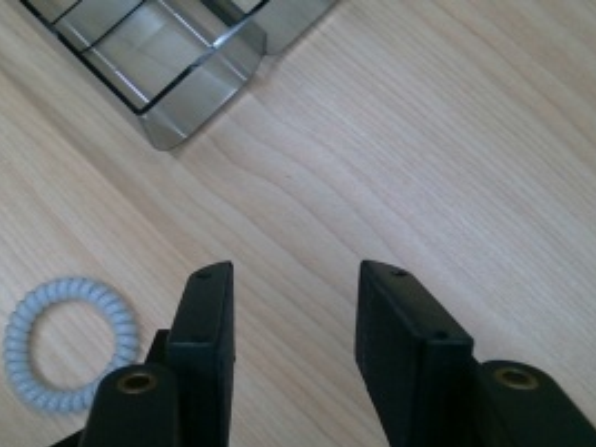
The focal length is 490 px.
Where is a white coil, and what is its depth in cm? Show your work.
Pixel: (63, 401)
Endpoints: (16, 392), (114, 295)
Size in the image = sqrt((114 - 16)^2 + (392 - 295)^2) = 138 px
Physical size: about 5.3 cm
Depth = focal length * physical size / size in the image = 490 * 5.3 / 138 = 18.8 cm
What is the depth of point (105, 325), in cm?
19.3
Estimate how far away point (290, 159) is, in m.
0.20
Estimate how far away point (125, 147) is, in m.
0.20
